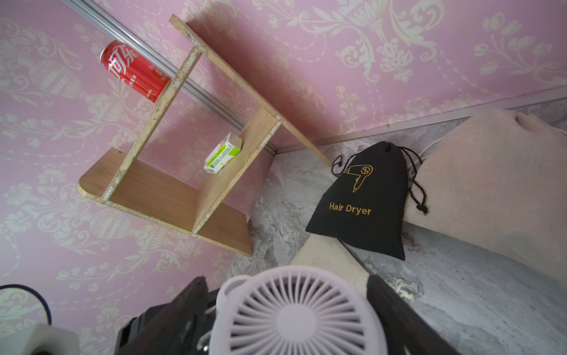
Does the spot at (423, 332) lie beyond 2 in of the camera?
=> Yes.
So how far is the spot at (266, 103) from the spot at (234, 249)? Tell me briefly.
=> Best guess: 17.0 in.
Guess how far the spot at (234, 249) is from the lens. Answer in a sentence.
=> The depth is 24.9 in.
